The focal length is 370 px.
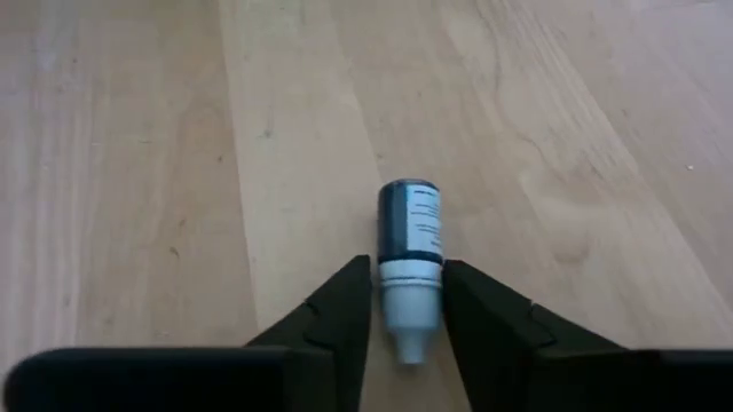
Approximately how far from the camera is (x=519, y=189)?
125 mm

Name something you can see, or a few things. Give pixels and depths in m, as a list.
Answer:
- white cap [408, 266]: 0.097 m

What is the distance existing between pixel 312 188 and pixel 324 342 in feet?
0.223

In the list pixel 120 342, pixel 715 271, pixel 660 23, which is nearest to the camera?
pixel 120 342

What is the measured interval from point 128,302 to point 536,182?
5.19 inches

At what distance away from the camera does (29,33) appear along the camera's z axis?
0.137 metres

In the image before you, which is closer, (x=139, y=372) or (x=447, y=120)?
(x=139, y=372)

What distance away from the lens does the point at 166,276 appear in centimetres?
10.5

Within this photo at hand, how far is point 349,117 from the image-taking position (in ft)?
0.434

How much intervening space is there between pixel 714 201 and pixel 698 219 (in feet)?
0.036

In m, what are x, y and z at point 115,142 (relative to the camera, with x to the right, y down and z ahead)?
(-0.084, -0.022, 0.121)

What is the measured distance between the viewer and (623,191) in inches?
5.02

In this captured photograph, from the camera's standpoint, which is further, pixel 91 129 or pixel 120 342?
pixel 91 129

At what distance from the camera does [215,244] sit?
0.110 m

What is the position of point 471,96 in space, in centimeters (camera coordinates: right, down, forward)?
(3.9, -4.3, 14.0)

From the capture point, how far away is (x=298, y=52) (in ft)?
0.470

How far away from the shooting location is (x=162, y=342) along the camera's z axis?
0.321ft

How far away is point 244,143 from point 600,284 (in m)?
0.123
